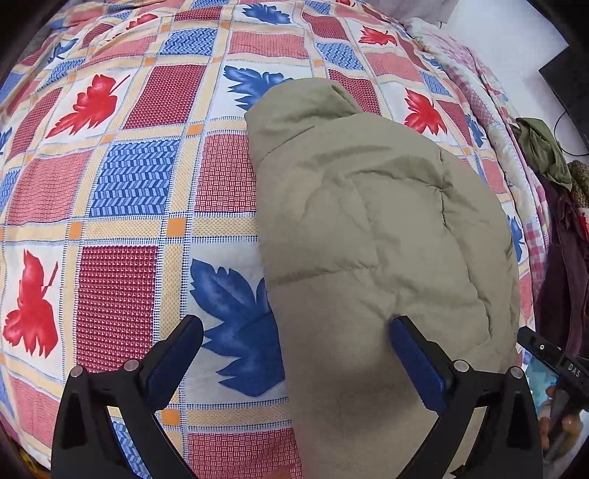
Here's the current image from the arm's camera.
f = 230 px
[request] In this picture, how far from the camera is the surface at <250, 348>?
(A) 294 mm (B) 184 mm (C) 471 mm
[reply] B
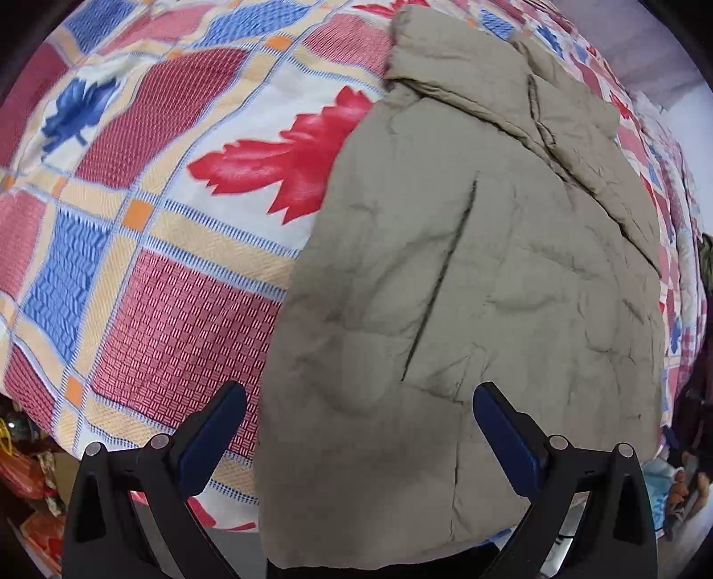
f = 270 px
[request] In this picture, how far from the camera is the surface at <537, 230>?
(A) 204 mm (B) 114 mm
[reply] A
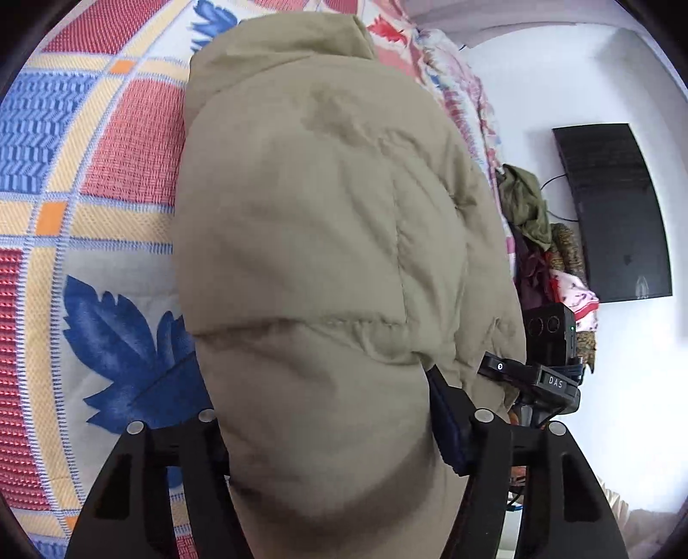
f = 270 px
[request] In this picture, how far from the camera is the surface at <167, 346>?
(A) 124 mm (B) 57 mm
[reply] A
